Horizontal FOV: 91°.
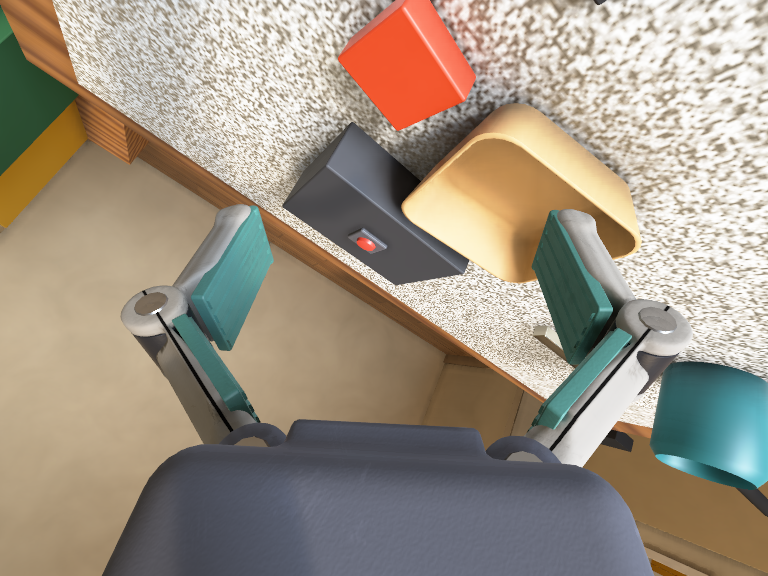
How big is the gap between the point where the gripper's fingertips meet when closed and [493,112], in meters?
0.15

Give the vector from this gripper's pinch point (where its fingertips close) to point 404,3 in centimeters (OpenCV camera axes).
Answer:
(0.4, -12.3, 5.4)

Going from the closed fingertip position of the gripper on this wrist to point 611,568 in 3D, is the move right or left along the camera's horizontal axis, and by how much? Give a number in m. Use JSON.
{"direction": "right", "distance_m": 0.021}

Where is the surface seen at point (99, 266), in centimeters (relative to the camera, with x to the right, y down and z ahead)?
(-184.9, -14.0, 246.5)

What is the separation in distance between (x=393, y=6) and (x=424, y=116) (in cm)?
6.1

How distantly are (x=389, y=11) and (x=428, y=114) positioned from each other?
5.9cm

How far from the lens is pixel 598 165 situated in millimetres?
234

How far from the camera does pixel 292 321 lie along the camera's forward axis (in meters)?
3.09

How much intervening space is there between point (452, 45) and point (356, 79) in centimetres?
6.2

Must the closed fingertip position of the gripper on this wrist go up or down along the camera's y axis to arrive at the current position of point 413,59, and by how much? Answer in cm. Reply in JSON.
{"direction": "up", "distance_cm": 10.8}

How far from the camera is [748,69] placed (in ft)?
0.56

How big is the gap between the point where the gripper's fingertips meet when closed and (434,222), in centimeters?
19.5

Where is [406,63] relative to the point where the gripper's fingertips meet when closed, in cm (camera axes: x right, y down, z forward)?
(0.7, -10.8, 8.0)

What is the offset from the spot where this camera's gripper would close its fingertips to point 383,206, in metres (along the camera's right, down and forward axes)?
(-0.006, -0.049, 0.181)

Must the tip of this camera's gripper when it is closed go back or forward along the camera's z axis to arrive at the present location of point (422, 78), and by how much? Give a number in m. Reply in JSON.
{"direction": "forward", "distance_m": 0.084}

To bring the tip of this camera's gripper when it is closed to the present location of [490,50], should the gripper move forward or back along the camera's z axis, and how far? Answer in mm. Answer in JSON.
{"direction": "forward", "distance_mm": 76}

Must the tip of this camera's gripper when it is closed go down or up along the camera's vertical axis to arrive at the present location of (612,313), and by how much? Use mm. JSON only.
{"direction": "down", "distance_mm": 25}

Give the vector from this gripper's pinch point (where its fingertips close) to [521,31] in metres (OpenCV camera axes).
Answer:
(0.065, -0.114, 0.061)

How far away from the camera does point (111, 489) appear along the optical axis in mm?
2400

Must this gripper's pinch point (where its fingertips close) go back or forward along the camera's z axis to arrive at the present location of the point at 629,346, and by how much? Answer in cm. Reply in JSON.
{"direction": "back", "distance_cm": 5.0}
